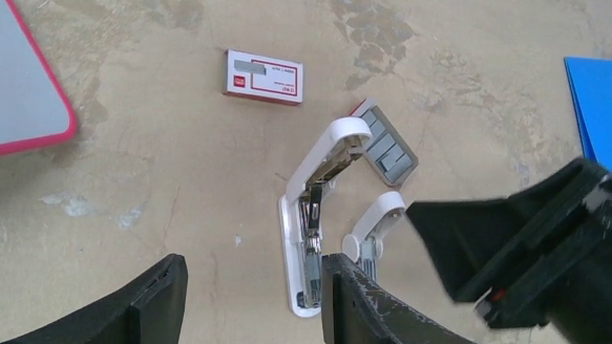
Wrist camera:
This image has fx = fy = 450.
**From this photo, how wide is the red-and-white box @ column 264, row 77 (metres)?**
Close to 0.038 m.

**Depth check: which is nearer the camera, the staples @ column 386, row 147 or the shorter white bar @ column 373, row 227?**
That's the shorter white bar.

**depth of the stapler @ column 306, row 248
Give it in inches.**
14.3 in, roughly.

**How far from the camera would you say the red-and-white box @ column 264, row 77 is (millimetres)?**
Roughly 383 mm from the viewpoint.

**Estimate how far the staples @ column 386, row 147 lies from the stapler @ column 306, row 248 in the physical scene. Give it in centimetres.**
It comes to 14.0 cm.

